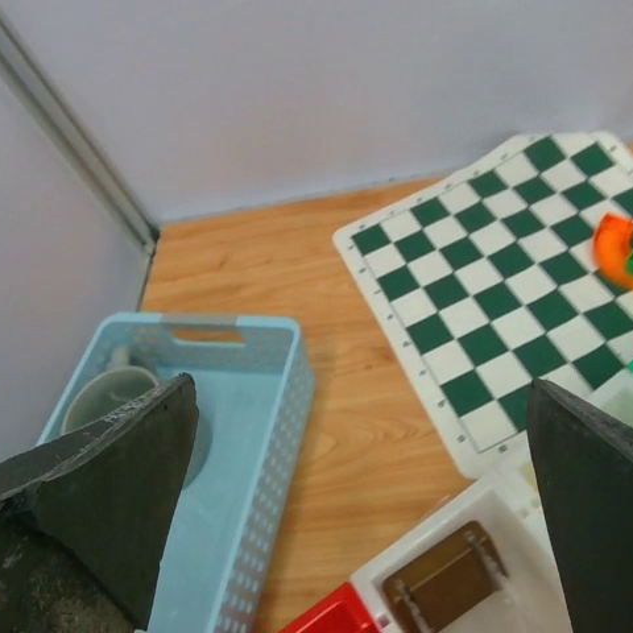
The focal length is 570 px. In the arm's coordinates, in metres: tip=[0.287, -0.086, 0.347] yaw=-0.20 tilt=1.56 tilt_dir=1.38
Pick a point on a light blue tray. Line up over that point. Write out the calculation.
Light blue tray: at (253, 379)
Where the gripper would land: (464, 626)
Error right in the image ≈ -0.184 m
Error up in the image ≈ 0.223 m
Image right, in the arm's axes = (cos(yaw), sin(yaw)) = (cos(-0.20), sin(-0.20)) = (0.980, -0.199)
Image up, in the arm's axes = (-sin(yaw), cos(yaw)) = (0.199, 0.980)
Move = error right * image right + error up * image up = -0.184 * (0.980, -0.199) + 0.223 * (0.199, 0.980) = (-0.136, 0.255) m
Goal = tip + move = (0.287, -0.086) + (-0.136, 0.255) = (0.151, 0.169) m
Distance to move = sqrt((-0.136)^2 + 0.255^2) = 0.289 m
Lined up before the move (within 0.02 m)? 0.289 >= 0.02, so no
